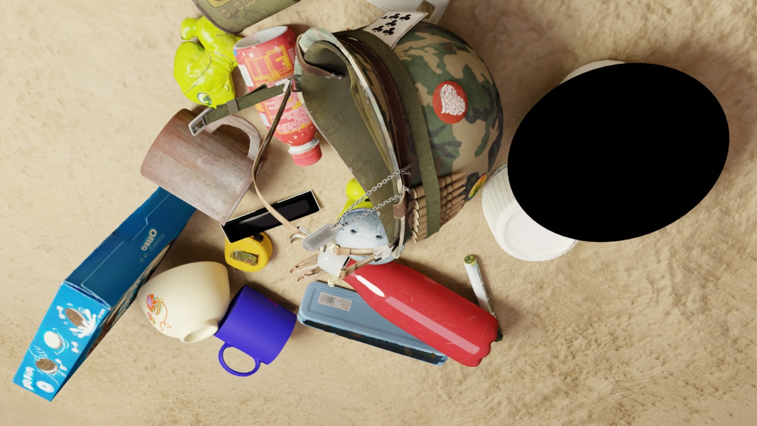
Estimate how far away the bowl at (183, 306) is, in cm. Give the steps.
Edge pixels: (135, 300), (230, 300)
Actual size ≈ 12.4 cm
Size in pixels = 230 - 135 = 95 px
Focal length ≈ 540 px
Distance from the camera = focal length · actual size / size in pixels = 540 · 12.4 / 95 = 70.5 cm
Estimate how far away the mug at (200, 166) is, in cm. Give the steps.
Edge pixels: (162, 128), (251, 183)
Actual size ≈ 11.4 cm
Size in pixels = √((251 - 162)² + (183 - 128)²) = 105 px
Distance from the camera = focal length · actual size / size in pixels = 540 · 11.4 / 105 = 58.6 cm
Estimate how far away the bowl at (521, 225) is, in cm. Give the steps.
Edge pixels: (487, 179), (558, 257)
Actual size ≈ 11.3 cm
Size in pixels = √((558 - 487)² + (257 - 179)²) = 105 px
Distance from the camera = focal length · actual size / size in pixels = 540 · 11.3 / 105 = 58.1 cm
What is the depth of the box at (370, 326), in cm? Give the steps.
Edge pixels: (297, 312), (447, 358)
Actual size ≈ 21.0 cm
Size in pixels = √((447 - 297)² + (358 - 312)²) = 157 px
Distance from the camera = focal length · actual size / size in pixels = 540 · 21.0 / 157 = 72.2 cm
